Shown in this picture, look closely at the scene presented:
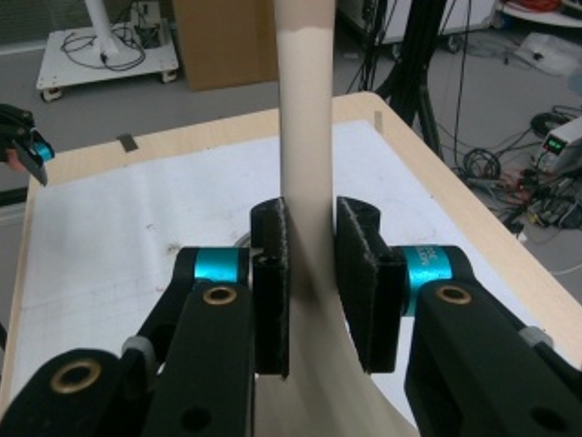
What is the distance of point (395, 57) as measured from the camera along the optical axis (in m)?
2.265

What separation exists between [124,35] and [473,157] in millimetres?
1923

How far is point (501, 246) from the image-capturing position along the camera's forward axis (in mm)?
490

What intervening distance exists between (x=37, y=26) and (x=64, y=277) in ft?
8.302

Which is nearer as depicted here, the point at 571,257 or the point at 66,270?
the point at 66,270

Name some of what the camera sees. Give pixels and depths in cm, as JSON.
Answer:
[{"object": "handle", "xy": [304, 110], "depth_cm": 10.0}]

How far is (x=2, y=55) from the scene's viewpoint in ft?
7.326

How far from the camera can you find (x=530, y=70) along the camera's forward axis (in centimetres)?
224.0

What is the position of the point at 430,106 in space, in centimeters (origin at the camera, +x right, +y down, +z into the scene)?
(50.7, -41.0, 147.0)

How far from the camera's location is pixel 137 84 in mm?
1997

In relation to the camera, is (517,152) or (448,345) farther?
(517,152)

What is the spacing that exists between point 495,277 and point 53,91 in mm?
2105

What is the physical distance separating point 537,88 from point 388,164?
1995 mm

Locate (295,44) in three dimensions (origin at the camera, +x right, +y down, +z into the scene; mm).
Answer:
(1, -43, 97)

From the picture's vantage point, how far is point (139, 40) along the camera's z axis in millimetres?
2079

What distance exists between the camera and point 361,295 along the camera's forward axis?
0.277ft

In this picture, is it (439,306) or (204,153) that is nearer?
(439,306)

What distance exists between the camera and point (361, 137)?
0.627 metres
